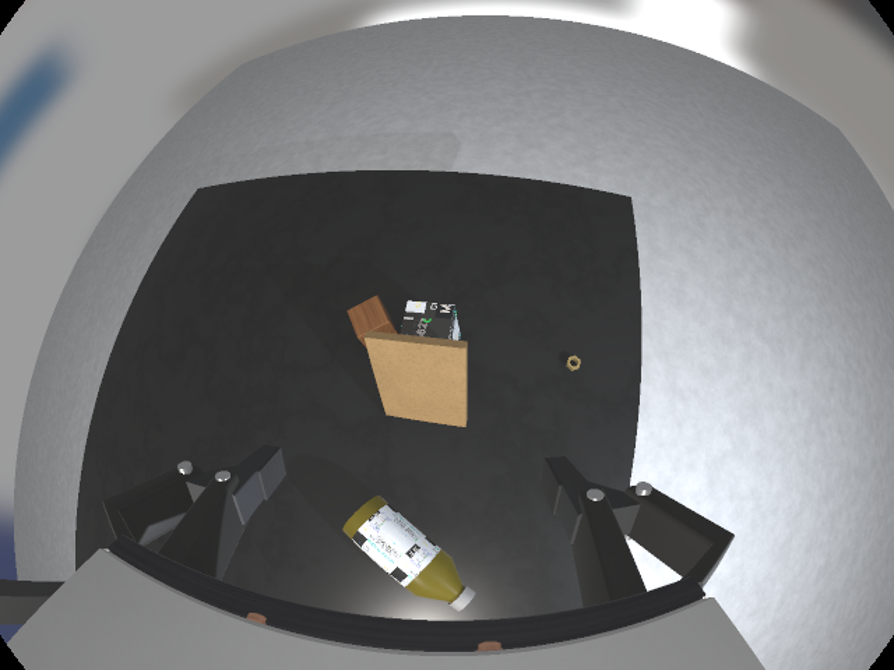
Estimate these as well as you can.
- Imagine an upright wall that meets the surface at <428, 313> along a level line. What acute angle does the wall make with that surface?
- approx. 90 deg
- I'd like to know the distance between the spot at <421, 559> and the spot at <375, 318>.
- approx. 285 mm
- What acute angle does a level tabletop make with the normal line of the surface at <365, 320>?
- approx. 90 deg
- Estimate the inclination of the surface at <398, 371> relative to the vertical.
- approx. 27 deg
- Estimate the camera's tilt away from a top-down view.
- approx. 24 deg
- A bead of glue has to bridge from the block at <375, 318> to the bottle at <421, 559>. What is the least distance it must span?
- approx. 190 mm
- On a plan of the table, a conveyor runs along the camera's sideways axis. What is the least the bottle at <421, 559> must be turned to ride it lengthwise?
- approx. 40 deg
